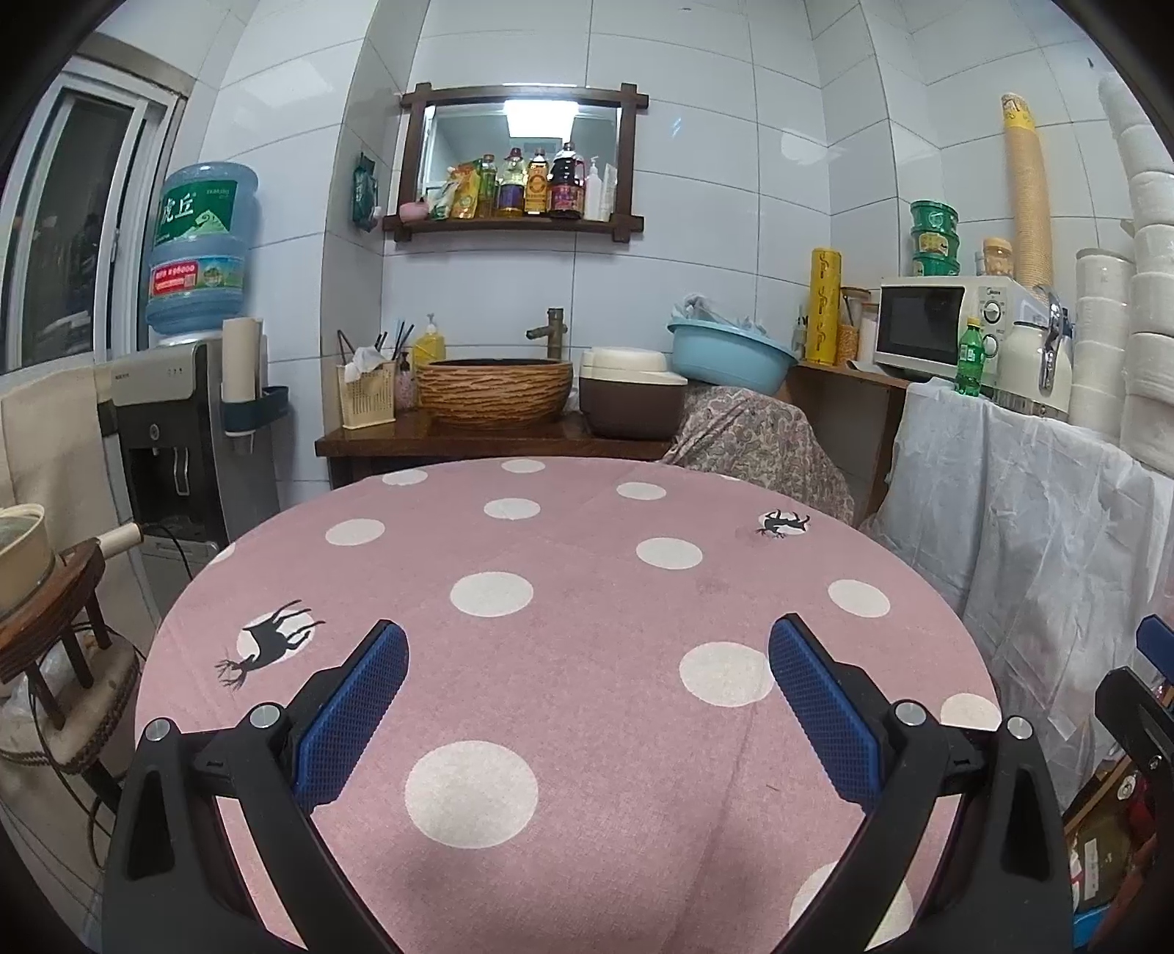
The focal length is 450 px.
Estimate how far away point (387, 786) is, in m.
0.18
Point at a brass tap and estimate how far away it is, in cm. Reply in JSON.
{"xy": [551, 330], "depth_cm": 118.7}
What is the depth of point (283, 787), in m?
0.05
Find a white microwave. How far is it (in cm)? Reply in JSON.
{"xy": [946, 326], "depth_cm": 71.9}
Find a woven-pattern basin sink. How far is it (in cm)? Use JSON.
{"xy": [495, 388], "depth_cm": 90.5}
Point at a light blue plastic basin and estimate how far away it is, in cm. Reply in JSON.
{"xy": [726, 357], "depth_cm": 98.5}
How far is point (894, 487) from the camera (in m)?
0.78
